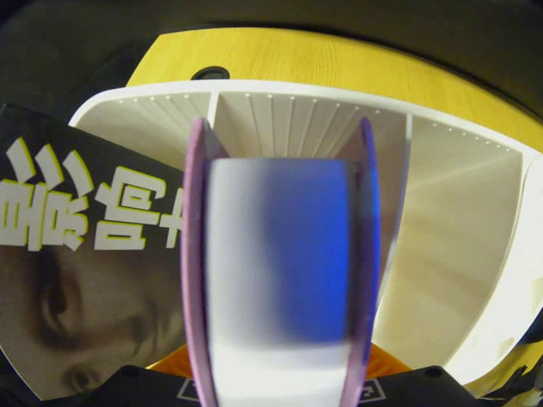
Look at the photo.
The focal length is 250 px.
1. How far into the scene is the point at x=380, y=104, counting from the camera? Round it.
That's 4 inches.
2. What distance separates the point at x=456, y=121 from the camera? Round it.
4 inches, roughly.
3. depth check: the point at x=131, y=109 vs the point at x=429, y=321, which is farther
It would be the point at x=429, y=321.
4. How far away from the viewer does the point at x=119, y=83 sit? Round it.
Roughly 14 inches from the viewpoint.
